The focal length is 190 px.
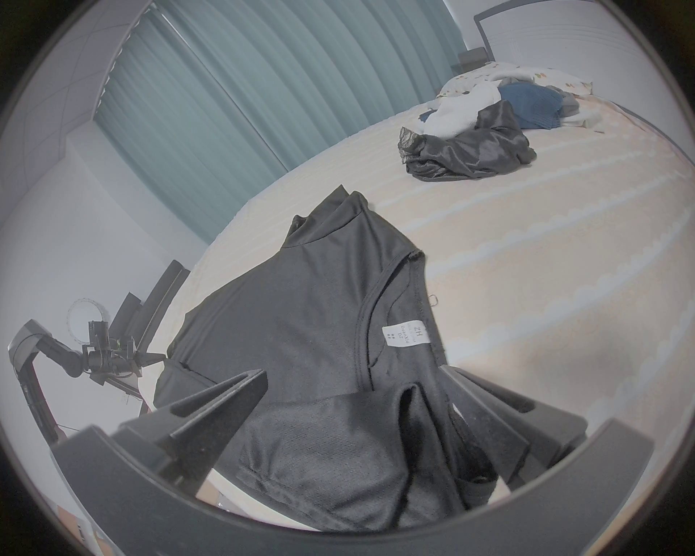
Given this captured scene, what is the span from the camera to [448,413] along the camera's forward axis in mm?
91

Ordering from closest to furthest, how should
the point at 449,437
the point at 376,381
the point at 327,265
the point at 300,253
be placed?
the point at 449,437, the point at 376,381, the point at 327,265, the point at 300,253

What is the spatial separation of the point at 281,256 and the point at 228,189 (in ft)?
5.952

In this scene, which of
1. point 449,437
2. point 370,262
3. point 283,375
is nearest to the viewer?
point 449,437

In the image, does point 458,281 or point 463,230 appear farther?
point 463,230

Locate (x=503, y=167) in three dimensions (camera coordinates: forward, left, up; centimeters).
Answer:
(18.3, -21.0, 15.0)

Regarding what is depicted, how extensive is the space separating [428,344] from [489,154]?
25.9 centimetres

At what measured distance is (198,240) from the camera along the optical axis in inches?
79.74

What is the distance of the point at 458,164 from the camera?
0.215 m

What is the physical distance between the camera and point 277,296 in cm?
26.3

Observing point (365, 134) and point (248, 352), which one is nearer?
point (248, 352)

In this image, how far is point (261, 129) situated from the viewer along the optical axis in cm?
114.5

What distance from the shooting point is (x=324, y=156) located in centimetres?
88.9

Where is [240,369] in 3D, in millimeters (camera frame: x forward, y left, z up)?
(210, 139, -117)

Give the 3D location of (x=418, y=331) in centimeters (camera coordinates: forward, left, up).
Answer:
(13.2, -5.3, -3.9)

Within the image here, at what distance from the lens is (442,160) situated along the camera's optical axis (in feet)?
0.750

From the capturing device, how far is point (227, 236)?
862 mm

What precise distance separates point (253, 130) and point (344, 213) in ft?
5.105

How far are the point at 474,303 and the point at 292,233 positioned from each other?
1.053 ft

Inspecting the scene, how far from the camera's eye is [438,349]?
11.9 centimetres

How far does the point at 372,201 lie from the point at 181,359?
50.4 centimetres

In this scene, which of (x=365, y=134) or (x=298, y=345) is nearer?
(x=298, y=345)

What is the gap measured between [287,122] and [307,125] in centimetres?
16.0
